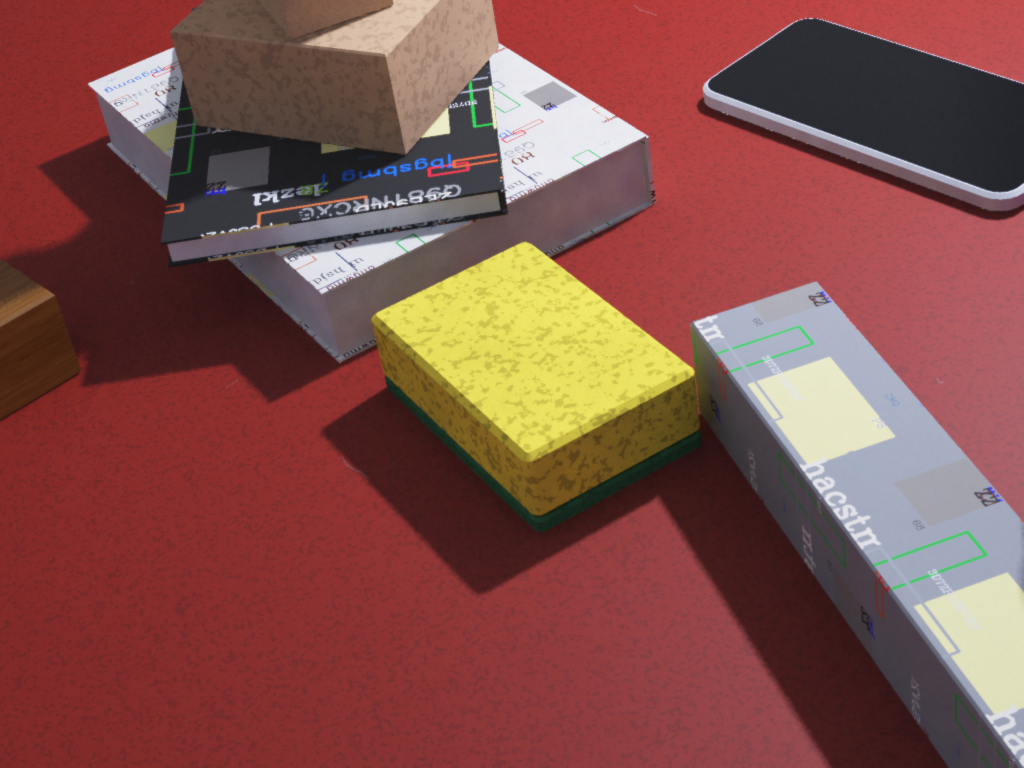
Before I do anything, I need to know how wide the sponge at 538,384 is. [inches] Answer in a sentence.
My estimate is 2.7 inches.

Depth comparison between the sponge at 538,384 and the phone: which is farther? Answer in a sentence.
That would be the phone.

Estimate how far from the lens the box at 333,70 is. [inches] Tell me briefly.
Looks like 27.5 inches.

